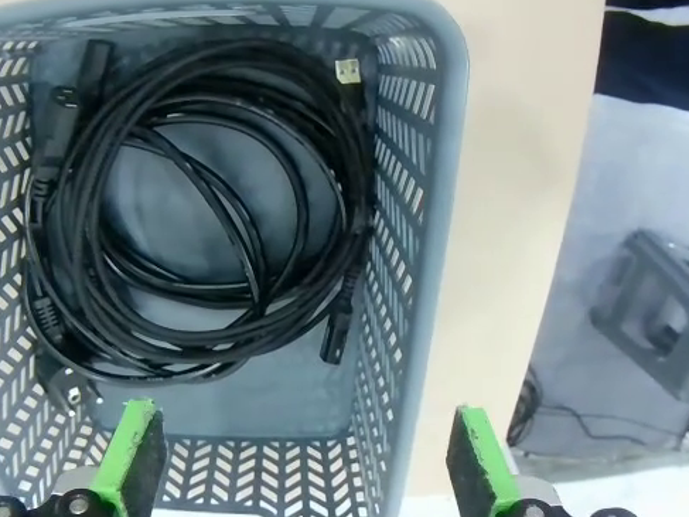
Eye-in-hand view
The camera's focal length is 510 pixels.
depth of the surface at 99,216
About 27.9 centimetres.
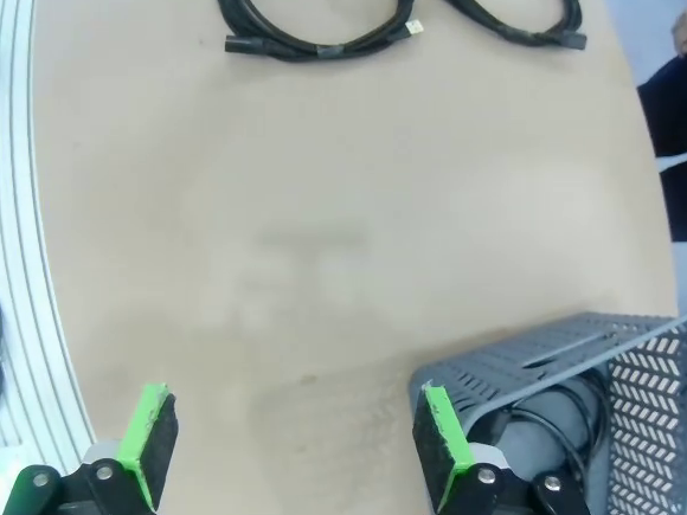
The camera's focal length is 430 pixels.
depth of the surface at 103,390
About 29.9 centimetres.
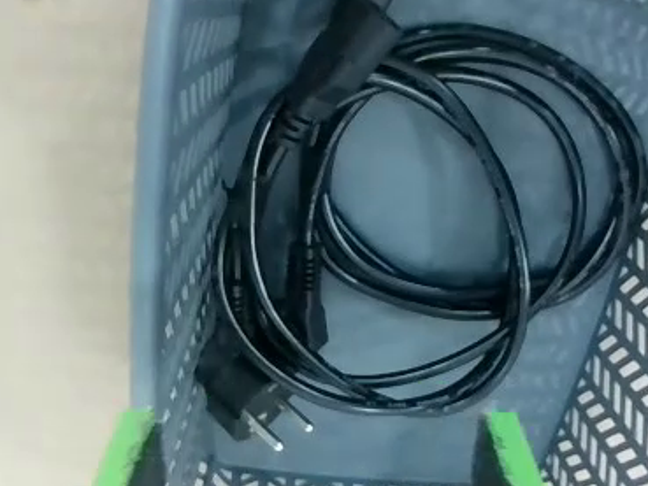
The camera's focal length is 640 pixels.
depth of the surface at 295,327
About 28.1 centimetres.
